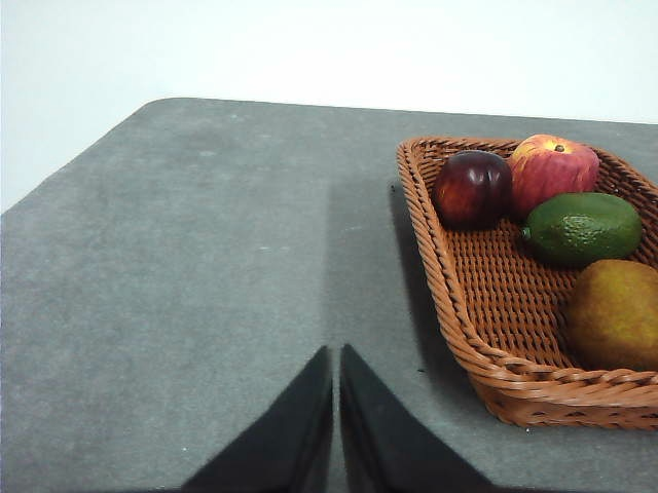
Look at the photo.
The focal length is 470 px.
[request] Which way should the green fruit near [574, 230] be pushed to move it toward the middle of the photo, left or right?
[reply] Left
[request] Which side of the green fruit near [574, 230], right or left in the camera view, faces away from the dark purple fruit near [471, 194]?
[reply] Right
